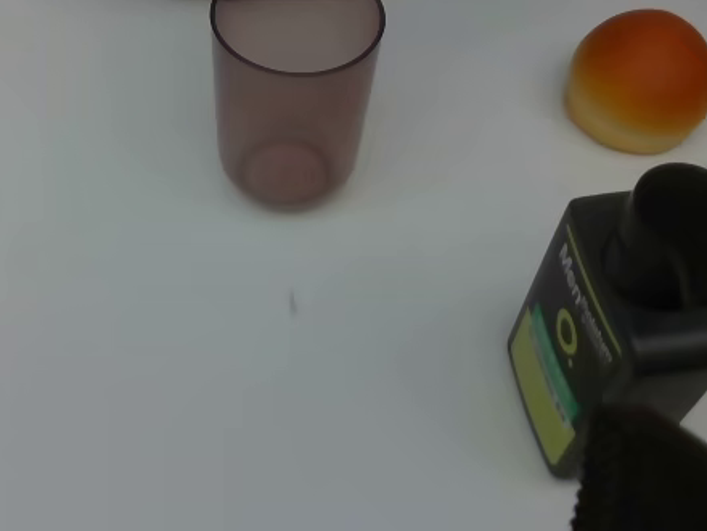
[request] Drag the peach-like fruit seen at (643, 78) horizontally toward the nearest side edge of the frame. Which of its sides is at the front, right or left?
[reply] Right
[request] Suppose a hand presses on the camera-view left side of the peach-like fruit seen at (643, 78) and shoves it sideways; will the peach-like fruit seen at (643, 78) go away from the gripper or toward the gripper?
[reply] Away from the gripper
